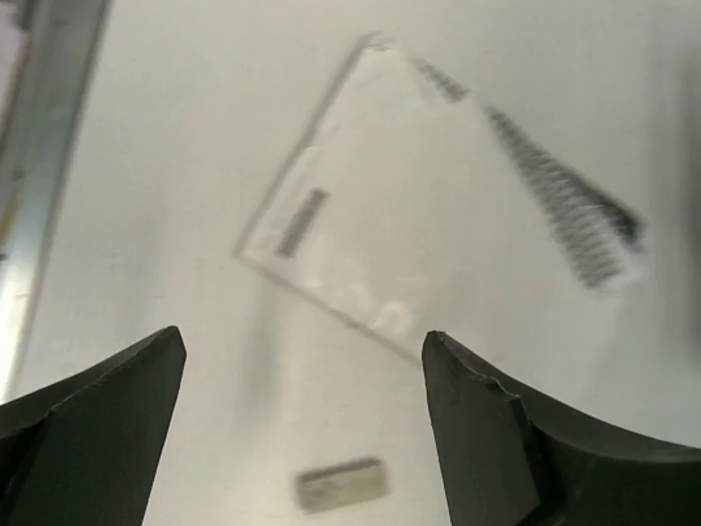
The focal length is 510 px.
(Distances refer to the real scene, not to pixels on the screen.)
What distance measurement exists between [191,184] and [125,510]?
239mm

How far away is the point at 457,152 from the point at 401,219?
61mm

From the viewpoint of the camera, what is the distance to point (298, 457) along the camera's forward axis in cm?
30.5

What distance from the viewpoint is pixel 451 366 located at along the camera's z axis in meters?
0.122

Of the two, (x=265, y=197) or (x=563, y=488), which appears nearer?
(x=563, y=488)

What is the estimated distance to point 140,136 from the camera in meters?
0.313

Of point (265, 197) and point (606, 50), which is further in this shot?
point (606, 50)

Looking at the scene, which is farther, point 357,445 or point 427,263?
point 427,263

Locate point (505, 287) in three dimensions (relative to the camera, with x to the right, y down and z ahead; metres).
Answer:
(0.102, 0.017, 0.342)

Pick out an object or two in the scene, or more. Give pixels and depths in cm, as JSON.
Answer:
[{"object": "notebook", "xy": [428, 253], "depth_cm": 33.5}, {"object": "metal rail", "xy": [25, 187], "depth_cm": 29.5}, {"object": "small pale block", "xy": [342, 486], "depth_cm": 30.7}]

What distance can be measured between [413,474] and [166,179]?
24.0 cm

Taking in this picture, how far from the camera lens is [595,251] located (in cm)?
35.6

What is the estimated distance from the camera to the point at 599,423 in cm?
8.6

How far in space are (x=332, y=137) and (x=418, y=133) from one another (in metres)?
0.057

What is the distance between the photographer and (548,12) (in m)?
0.383

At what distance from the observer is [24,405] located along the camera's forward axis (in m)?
0.085

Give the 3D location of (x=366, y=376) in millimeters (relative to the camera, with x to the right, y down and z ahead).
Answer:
(10, 72, 320)

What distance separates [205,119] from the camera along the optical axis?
1.057ft
